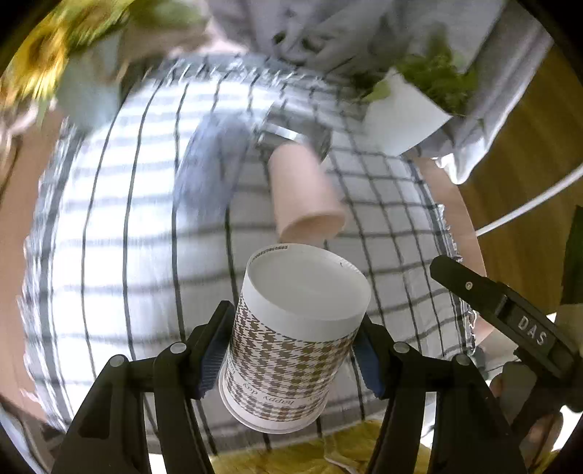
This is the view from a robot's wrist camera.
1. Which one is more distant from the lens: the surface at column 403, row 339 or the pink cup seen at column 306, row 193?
The surface at column 403, row 339.
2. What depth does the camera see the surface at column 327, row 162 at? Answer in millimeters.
324 millimeters.
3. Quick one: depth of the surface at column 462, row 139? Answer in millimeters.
350 millimeters.
